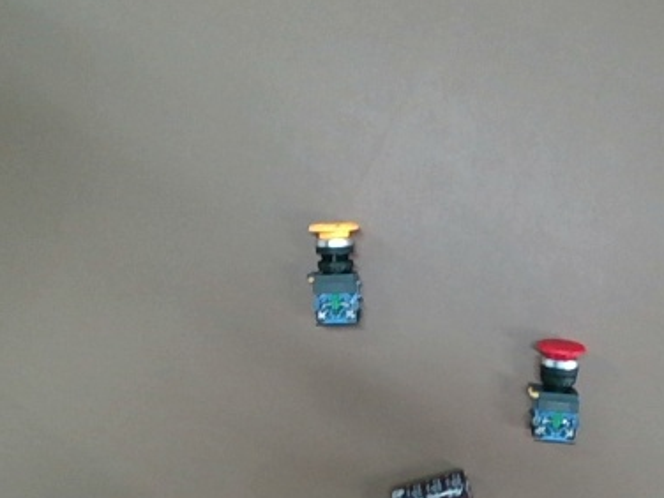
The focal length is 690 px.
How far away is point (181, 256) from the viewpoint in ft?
1.92

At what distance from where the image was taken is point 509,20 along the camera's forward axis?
21.32 inches

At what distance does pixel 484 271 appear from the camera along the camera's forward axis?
543 millimetres

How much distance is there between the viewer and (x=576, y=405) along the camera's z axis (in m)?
0.51

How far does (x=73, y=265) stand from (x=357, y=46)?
0.969ft

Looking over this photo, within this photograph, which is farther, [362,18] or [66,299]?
[66,299]

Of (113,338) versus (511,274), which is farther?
(113,338)

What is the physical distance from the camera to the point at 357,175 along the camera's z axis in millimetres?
561

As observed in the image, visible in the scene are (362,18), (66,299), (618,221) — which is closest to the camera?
(618,221)

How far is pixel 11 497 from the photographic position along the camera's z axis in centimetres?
60.7

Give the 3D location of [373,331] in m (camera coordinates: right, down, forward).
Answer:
(0.034, 0.067, 0.557)

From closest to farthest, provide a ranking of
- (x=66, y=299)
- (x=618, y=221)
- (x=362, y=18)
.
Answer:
(x=618, y=221) < (x=362, y=18) < (x=66, y=299)

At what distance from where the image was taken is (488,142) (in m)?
0.54

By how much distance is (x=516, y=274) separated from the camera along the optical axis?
539 millimetres

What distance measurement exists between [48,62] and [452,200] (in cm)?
34.9

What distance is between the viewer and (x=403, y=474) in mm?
552

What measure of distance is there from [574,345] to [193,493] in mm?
341

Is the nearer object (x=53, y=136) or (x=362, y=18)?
(x=362, y=18)

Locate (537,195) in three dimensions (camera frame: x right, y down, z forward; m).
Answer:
(0.165, -0.044, 0.536)

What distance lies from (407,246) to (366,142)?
9.0cm

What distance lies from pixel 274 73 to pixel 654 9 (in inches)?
12.02

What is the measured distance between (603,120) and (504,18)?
0.11m

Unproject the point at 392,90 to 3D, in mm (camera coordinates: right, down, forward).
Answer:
(50, -126, 557)
